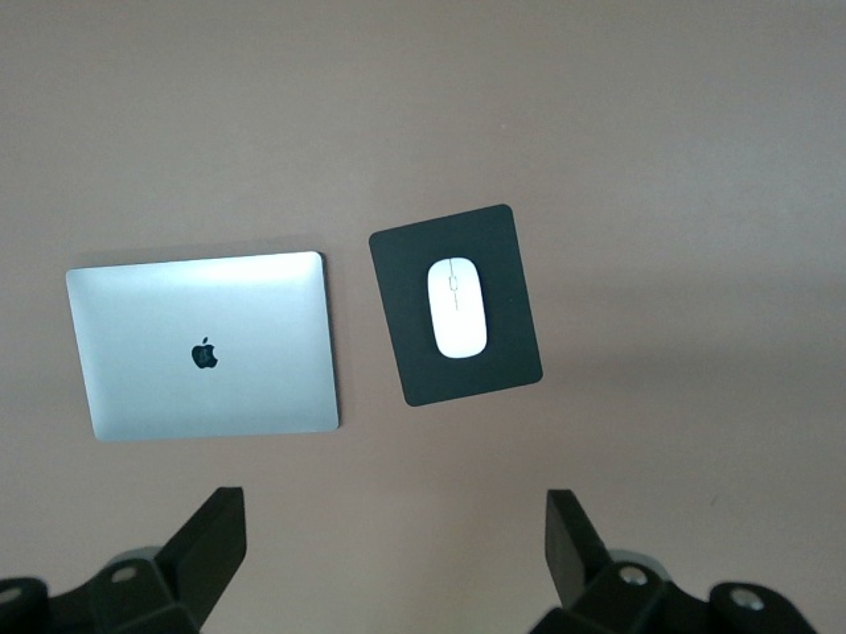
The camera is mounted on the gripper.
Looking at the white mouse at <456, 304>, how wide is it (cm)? 5.7
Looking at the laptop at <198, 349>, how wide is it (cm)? 20.9
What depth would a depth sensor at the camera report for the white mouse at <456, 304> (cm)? 56.3
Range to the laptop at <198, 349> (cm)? 60.0
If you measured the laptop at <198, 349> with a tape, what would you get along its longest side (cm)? 30.4
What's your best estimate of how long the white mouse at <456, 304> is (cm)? 11.1
